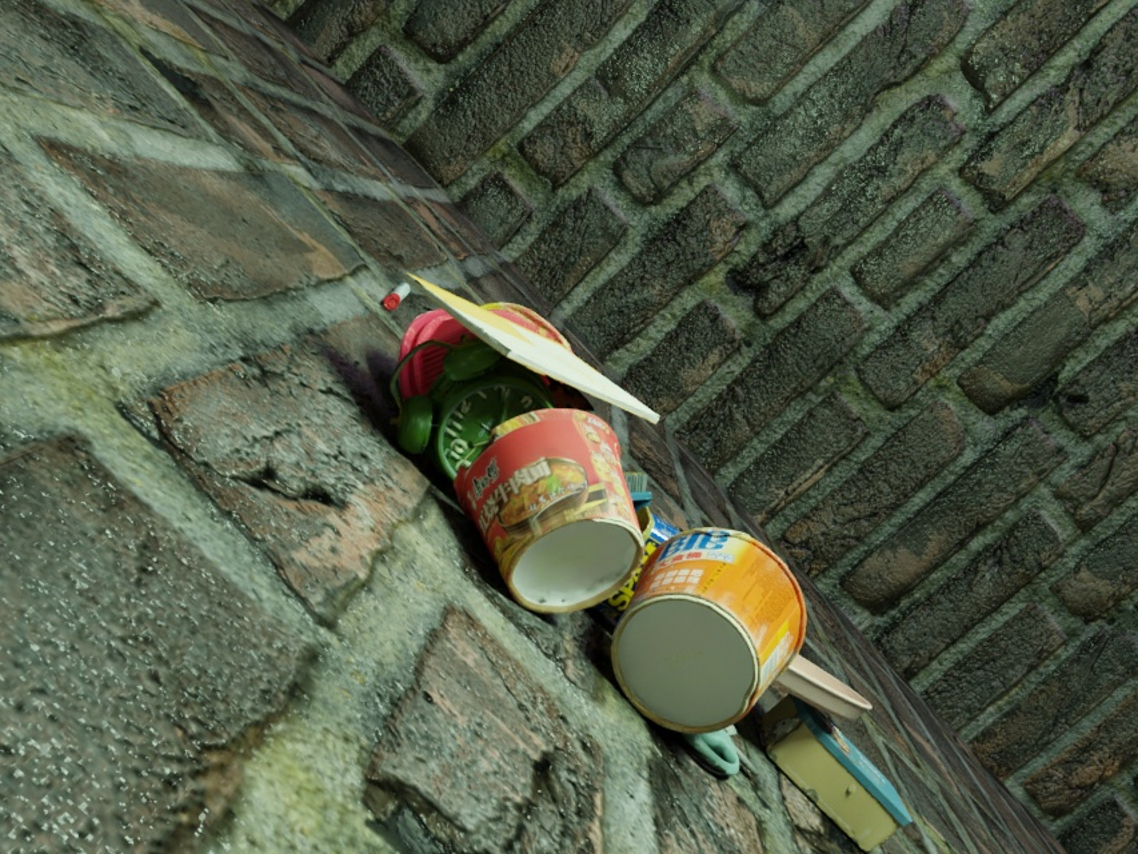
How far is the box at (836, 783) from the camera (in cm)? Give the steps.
Edge pixels: (772, 708), (892, 834)
True size ≈ 18.1 cm
Size in the image = √((892 - 772)² + (834 - 708)²) = 174 px
Focal length ≈ 1220 px
Distance from the camera = focal length · true size / size in the image = 1220 · 18.1 / 174 = 126.9 cm
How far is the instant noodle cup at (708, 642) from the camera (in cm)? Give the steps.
Edge pixels: (769, 548), (639, 711)
True size ≈ 16.8 cm
Size in the image = √((769 - 639)² + (711 - 548)²) = 208 px
Distance from the camera = focal length · true size / size in the image = 1220 · 16.8 / 208 = 98.5 cm
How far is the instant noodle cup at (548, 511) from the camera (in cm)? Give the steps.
Edge pixels: (504, 420), (605, 600)
True size ≈ 16.0 cm
Size in the image = √((605 - 504)² + (600 - 420)²) = 206 px
Distance from the camera = focal length · true size / size in the image = 1220 · 16.0 / 206 = 94.8 cm
